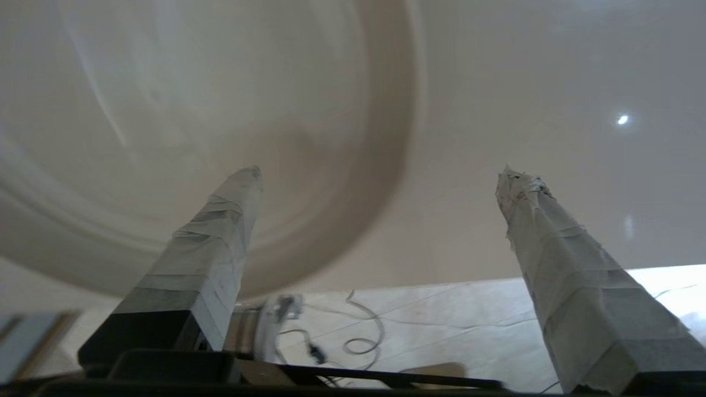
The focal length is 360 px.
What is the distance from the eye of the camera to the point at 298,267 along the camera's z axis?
17.8 centimetres

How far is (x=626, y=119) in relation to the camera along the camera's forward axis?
14.7 centimetres

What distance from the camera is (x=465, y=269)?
19.1 centimetres

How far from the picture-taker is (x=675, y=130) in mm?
150

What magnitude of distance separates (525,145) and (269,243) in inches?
4.98

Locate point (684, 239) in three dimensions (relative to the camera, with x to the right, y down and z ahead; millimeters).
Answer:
(173, 21, 184)

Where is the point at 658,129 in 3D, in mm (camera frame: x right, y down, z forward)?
(129, -30, 150)

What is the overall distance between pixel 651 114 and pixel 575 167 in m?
0.034

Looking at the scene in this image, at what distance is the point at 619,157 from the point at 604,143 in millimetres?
12

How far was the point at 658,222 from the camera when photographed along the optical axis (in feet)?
0.583

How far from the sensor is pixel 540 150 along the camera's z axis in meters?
0.153

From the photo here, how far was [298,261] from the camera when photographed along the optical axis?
0.178 metres

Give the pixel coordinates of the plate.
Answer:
(220, 110)

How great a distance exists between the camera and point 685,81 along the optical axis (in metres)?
0.139

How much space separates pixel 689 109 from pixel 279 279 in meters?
0.195
